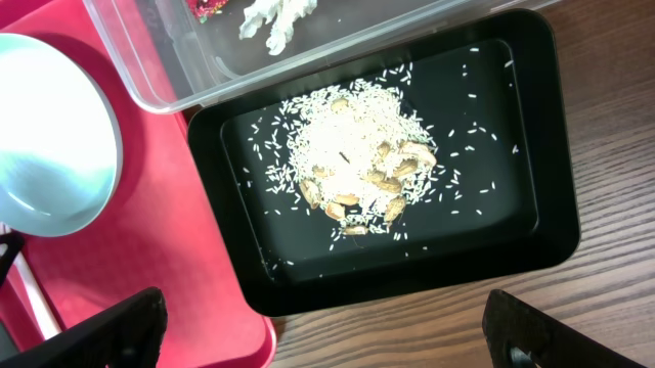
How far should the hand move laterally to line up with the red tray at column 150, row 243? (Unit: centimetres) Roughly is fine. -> 17 centimetres left
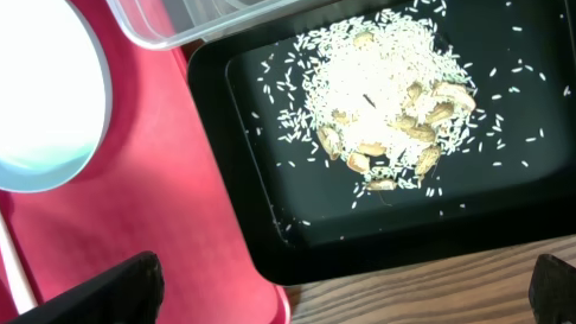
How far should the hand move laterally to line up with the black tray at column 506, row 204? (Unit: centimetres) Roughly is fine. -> 12 centimetres right
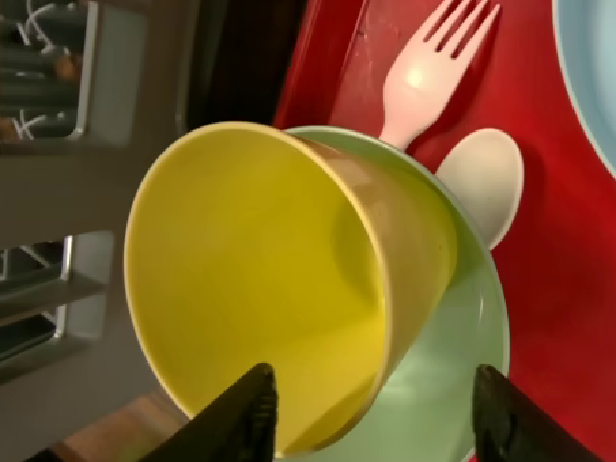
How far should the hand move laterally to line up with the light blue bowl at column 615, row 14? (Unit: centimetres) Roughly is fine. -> 7 centimetres right
